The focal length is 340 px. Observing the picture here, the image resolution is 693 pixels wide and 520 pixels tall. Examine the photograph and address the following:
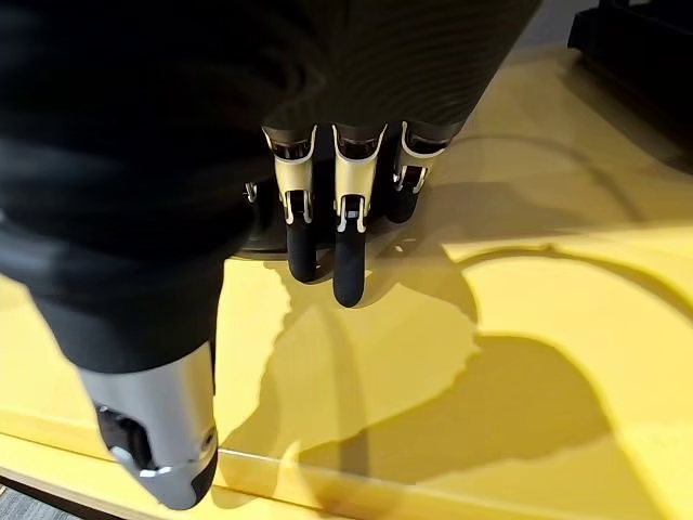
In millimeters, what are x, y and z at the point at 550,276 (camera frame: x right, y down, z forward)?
(90, 0, 140)

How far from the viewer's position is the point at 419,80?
0.230ft

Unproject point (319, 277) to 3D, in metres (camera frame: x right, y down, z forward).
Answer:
(-0.005, 0.001, 0.161)

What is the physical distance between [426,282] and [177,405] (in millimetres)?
108

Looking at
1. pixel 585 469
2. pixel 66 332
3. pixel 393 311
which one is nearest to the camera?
pixel 66 332

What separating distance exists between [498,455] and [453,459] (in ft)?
0.047

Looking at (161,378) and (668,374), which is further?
(668,374)

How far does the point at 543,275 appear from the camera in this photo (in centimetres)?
14.1

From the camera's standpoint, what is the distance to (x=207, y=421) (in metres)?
0.084

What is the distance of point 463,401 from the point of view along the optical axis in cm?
12.0

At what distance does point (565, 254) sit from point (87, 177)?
165 millimetres

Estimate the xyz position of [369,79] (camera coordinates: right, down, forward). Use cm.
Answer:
(0.8, -3.9, 6.8)

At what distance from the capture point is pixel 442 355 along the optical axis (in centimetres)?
12.9

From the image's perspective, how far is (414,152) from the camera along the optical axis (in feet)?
0.399

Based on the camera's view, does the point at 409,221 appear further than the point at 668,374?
Yes

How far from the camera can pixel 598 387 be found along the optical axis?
0.377 ft

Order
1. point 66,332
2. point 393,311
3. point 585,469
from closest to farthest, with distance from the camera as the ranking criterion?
point 66,332, point 585,469, point 393,311

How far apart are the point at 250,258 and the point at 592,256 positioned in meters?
0.155

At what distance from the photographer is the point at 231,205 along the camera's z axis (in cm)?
6.0

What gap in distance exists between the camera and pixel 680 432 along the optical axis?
103mm

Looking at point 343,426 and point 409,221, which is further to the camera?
point 409,221

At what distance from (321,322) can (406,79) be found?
0.100 meters

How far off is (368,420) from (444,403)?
1.07 inches
